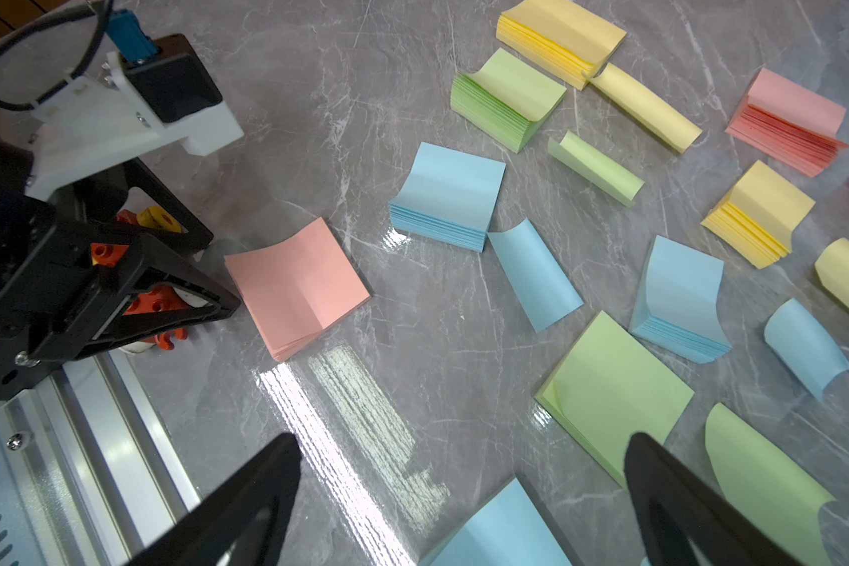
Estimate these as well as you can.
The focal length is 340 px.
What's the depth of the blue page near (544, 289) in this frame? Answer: 25.5 cm
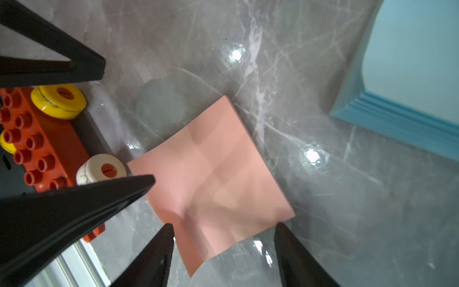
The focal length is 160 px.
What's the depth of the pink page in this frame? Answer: 10.5 cm
